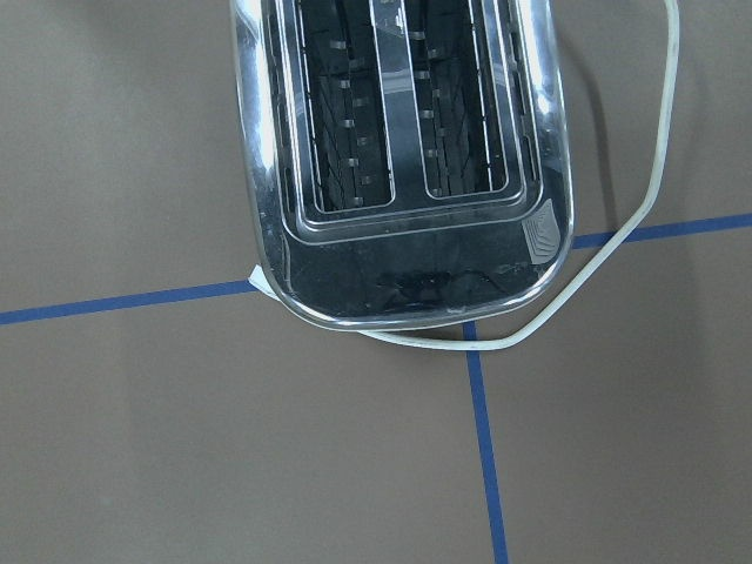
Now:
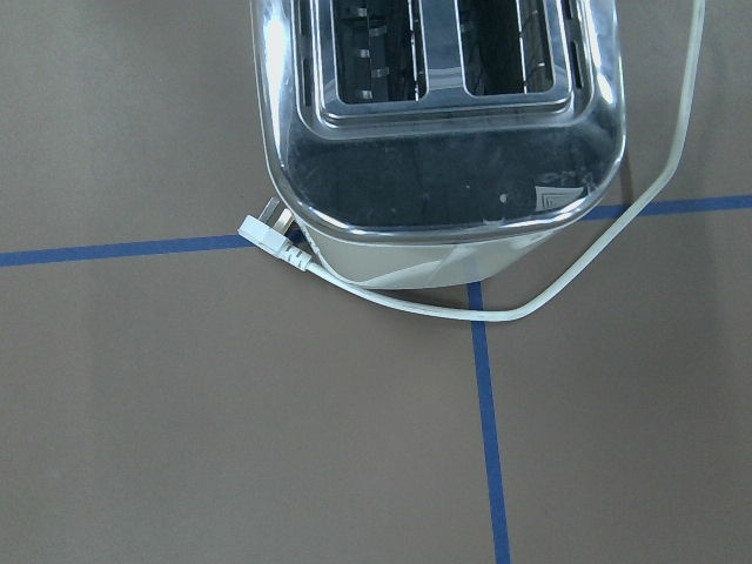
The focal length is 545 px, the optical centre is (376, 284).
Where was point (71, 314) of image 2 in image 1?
[107, 358]
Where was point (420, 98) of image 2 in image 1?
[387, 202]
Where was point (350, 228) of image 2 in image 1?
[333, 320]
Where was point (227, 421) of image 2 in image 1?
[250, 448]
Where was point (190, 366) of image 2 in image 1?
[215, 400]
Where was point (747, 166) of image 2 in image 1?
[730, 187]
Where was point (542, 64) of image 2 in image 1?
[499, 157]
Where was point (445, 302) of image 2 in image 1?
[441, 334]
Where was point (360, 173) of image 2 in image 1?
[338, 272]
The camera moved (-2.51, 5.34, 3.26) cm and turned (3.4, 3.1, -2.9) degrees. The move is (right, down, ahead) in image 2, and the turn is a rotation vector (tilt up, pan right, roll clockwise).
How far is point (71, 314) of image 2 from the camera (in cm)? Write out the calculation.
Match in image 1: (107, 358)
Lens distortion: small
Without the rotation = (107, 358) rotated by (-3.4, -3.1, 2.9) degrees = (62, 379)
Parallax in y = 379 − 314 = 65 px
Pixels from centre = 379 − 284 = 95 px
Depth = (focal length × move down − pixels from centre × move ahead) / parallax = (545 × 5.34 − 95 × 3.26) / 65 = (2910.3 − 309.7) / 65 = 2600.6 / 65 = 40.0 cm
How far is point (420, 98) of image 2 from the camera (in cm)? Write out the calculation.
Match in image 1: (387, 202)
Lens distortion: small
Without the rotation = (387, 202) rotated by (-3.4, -3.1, 2.9) degrees = (361, 235)
Parallax in y = 235 − 98 = 137 px
Pixels from centre = 235 − 284 = -49 px
Depth = (focal length × move down − pixels from centre × move ahead) / parallax = (545 × 5.34 − (-49) × 3.26) / 137 = (2910.3 − (-159.74)) / 137 = 3070.04 / 137 = 22.4 cm
